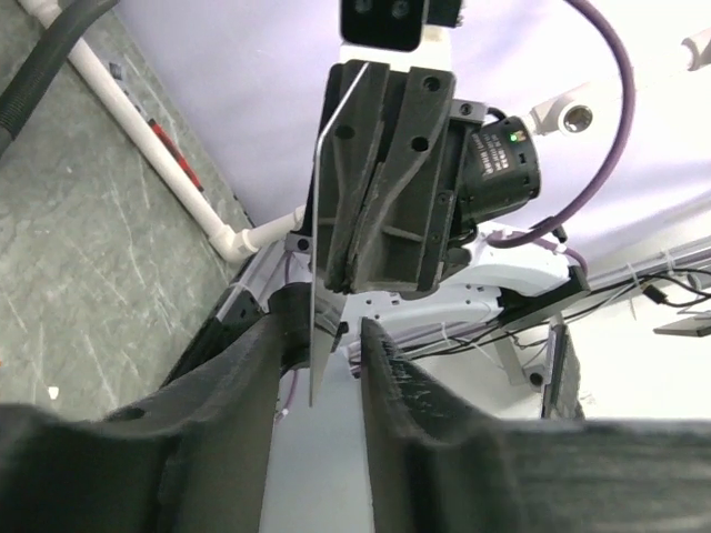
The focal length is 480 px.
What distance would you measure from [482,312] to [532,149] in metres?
0.283

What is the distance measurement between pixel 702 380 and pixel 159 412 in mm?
1112

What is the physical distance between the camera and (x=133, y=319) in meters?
0.460

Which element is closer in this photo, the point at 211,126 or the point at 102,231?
the point at 102,231

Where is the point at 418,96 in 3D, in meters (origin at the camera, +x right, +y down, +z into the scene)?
(0.027, -0.075, 0.212)

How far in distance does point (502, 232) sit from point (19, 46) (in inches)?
19.59

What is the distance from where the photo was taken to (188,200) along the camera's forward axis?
59.5 cm

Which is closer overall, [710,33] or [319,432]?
[710,33]

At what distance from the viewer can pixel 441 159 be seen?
0.222 m

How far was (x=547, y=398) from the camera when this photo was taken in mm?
697

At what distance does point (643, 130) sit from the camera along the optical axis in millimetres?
736

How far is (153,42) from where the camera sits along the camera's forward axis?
2.266ft

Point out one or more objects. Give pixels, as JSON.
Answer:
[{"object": "credit card", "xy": [322, 355]}]

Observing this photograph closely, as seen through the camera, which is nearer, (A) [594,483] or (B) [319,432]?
(A) [594,483]

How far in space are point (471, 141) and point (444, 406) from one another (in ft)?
0.811

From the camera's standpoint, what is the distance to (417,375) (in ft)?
0.317

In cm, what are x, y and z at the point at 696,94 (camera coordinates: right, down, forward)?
(49.5, -25.0, 70.8)

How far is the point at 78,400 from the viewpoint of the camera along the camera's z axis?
376 mm
